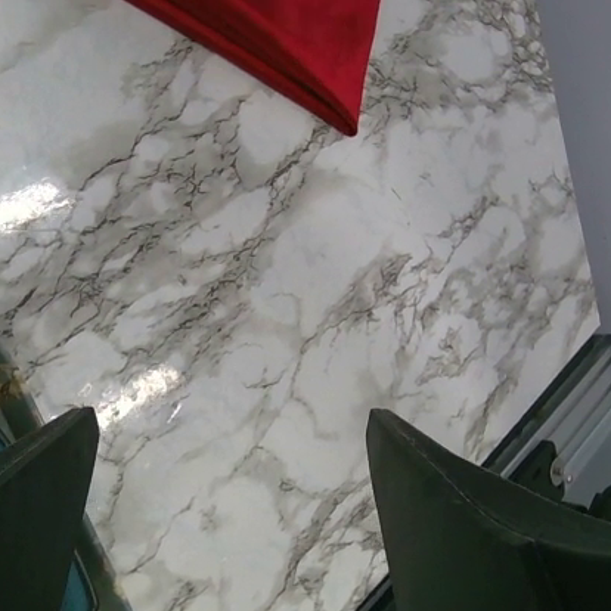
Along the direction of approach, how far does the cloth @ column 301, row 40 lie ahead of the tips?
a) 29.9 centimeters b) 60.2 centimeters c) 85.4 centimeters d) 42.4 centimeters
a)
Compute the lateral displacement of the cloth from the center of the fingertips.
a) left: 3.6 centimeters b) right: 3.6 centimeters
b)
